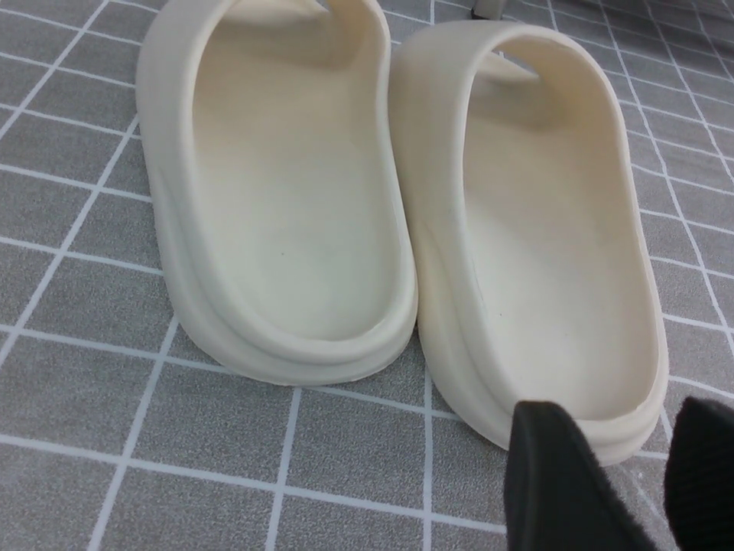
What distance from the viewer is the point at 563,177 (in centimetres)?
36.4

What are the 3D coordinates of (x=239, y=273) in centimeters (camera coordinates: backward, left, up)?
(-30.4, 5.6, 0.1)

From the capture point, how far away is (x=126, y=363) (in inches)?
10.77

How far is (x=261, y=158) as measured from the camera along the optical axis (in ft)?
1.15

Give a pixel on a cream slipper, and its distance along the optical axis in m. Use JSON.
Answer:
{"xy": [533, 229], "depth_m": 0.365}

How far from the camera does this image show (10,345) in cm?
26.6

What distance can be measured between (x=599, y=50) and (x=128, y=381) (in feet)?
1.74

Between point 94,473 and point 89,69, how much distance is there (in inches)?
10.30

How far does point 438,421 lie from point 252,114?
0.597ft

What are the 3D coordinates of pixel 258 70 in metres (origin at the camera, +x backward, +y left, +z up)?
(-0.362, 0.057, 0.107)

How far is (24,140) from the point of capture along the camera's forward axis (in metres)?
0.35

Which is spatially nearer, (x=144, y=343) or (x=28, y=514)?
(x=28, y=514)

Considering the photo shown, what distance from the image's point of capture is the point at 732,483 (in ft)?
0.33

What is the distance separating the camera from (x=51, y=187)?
1.087 ft

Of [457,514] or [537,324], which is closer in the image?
[457,514]

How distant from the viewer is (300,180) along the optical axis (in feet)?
1.12

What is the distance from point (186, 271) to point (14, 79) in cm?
19.7

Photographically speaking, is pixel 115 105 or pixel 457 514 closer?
pixel 457 514
